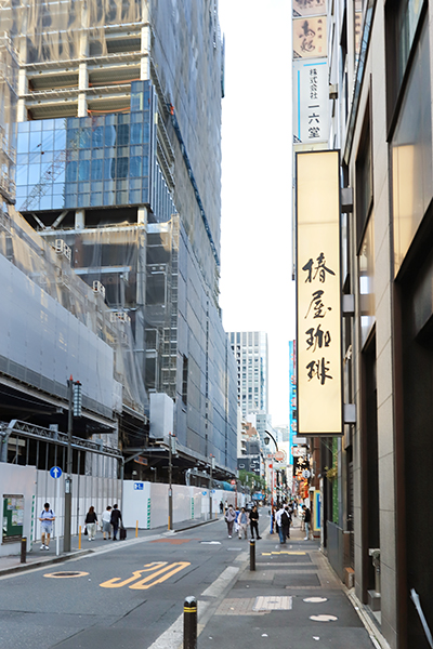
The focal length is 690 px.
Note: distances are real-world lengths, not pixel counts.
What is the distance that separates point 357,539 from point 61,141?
238ft

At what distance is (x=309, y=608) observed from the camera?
12.8 metres

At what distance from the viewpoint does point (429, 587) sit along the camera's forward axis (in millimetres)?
8289

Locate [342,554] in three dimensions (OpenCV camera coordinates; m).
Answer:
(3.11, 5.67, 16.94)

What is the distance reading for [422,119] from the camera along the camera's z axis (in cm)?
716

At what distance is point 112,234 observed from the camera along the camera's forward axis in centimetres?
7300

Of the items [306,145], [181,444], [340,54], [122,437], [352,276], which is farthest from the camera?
[181,444]

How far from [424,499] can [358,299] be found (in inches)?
238

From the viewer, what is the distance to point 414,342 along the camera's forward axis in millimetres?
8820

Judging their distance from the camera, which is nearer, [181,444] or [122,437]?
[122,437]

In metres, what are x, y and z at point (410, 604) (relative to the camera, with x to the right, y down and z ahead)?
(2.38, 3.42, 8.41)

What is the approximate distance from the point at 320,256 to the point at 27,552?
52.3 ft

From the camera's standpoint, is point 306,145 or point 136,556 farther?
point 306,145

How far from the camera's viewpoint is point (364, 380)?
43.6 feet

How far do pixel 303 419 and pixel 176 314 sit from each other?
57.7 meters

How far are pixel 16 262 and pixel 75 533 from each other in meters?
15.2

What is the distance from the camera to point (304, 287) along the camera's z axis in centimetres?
1526

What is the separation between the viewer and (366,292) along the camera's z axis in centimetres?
1252

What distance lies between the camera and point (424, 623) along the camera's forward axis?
24.8 ft

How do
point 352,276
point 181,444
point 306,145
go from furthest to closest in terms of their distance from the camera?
point 181,444
point 306,145
point 352,276

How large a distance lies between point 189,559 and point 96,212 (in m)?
59.7

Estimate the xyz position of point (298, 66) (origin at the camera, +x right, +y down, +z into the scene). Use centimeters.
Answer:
(404, -1277, 3400)

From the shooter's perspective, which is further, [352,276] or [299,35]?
[299,35]
